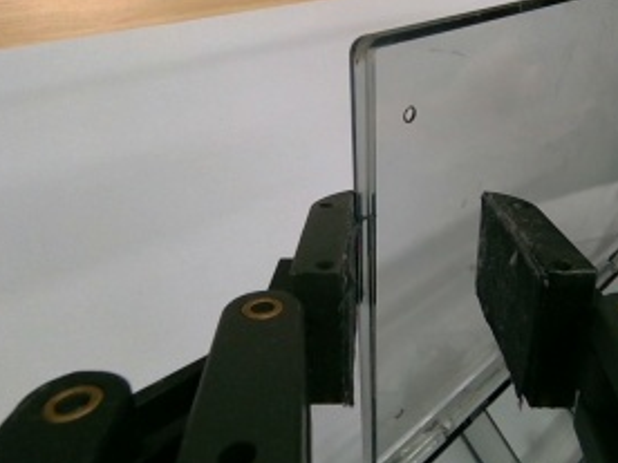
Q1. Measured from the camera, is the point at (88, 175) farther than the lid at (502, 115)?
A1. yes

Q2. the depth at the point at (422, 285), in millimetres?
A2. ~121 mm

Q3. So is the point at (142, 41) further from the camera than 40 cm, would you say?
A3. no

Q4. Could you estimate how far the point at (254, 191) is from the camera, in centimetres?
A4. ~21.6 cm

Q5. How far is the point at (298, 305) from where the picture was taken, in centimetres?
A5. ~7.4 cm

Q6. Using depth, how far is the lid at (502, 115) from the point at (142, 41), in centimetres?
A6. ~17.7 cm

